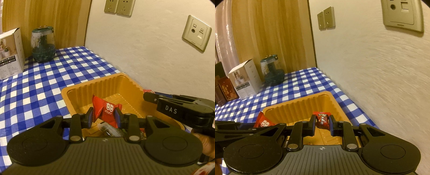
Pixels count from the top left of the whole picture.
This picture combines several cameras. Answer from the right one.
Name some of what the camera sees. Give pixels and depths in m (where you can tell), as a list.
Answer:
- white carton [244, 79]: 0.415 m
- small dark red candy [322, 120]: 0.136 m
- dark green glass jar [272, 71]
- ribbed orange tray [301, 106]: 0.291 m

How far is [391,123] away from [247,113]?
52.7cm

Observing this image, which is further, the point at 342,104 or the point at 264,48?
the point at 264,48

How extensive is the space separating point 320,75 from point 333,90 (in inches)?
6.84

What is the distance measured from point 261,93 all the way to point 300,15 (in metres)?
0.514

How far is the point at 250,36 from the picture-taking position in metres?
0.424

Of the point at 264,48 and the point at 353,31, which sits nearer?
the point at 353,31

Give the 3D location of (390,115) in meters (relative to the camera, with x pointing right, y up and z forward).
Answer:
(0.162, -0.053, 0.192)

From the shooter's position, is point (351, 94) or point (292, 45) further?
point (292, 45)

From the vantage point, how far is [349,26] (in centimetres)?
23.2

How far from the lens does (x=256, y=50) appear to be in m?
0.482

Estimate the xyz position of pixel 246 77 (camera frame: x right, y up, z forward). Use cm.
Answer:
(-39.3, 8.0, 41.4)

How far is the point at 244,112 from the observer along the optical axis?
1.194ft

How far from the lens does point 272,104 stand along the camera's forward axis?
394 mm

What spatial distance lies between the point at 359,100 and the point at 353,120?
0.070 meters

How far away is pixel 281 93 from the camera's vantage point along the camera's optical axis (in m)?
0.456

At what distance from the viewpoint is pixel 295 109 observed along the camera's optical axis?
289 millimetres

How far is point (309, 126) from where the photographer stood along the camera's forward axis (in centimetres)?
9.3
